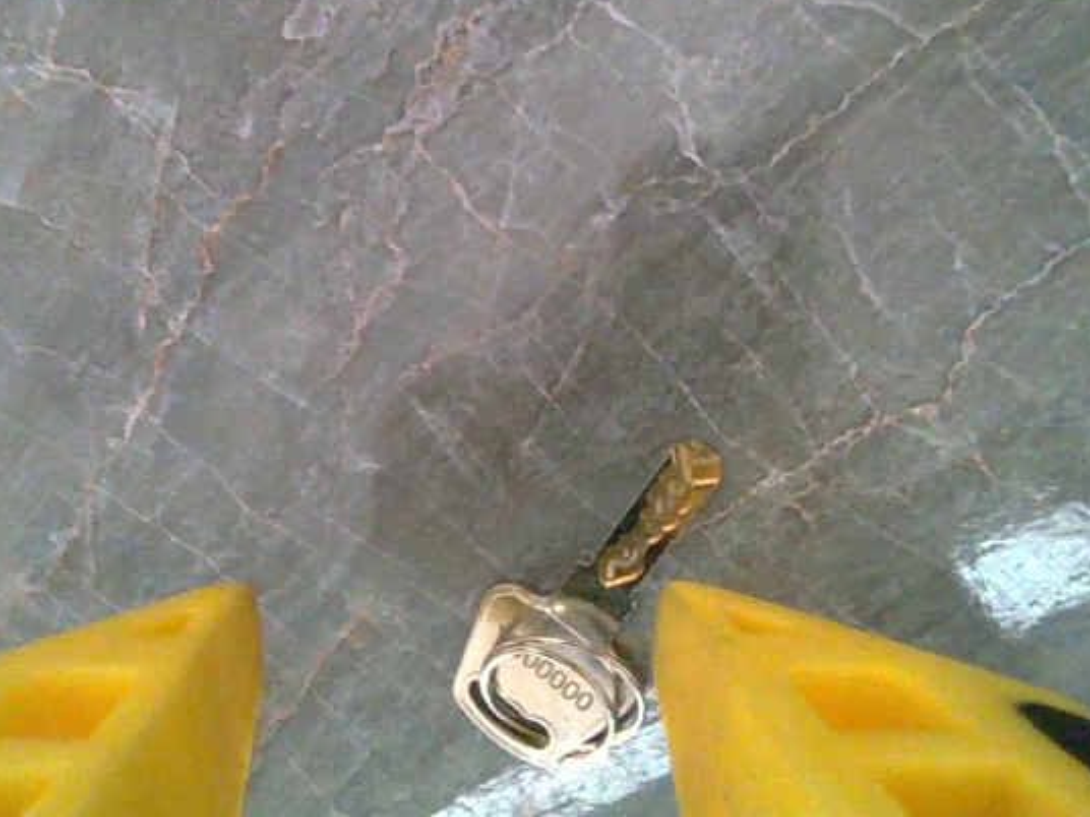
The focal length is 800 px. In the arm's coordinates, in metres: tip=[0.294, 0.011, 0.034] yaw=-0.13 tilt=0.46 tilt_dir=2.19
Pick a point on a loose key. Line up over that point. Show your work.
Loose key: pixel (611, 624)
Going straight down, the gripper lands at: (505, 553)
Offset right in the image ≈ 0.015 m
Offset up in the image ≈ -0.009 m
Image right, in the arm's axes = (cos(yaw), sin(yaw)) = (cos(-0.13), sin(-0.13)) = (0.992, -0.130)
Image up, in the arm's axes = (-sin(yaw), cos(yaw)) = (0.130, 0.992)
Move = offset right * image right + offset up * image up = 0.015 * (0.992, -0.130) + (-0.009) * (0.130, 0.992) = (0.014, -0.011) m
Goal = tip + move = (0.294, 0.011) + (0.014, -0.011) = (0.308, 0.000) m
Distance to move = sqrt(0.014^2 + (-0.011)^2) = 0.018 m
Lined up before the move (within 0.02 m)? 0.018 < 0.02, so yes
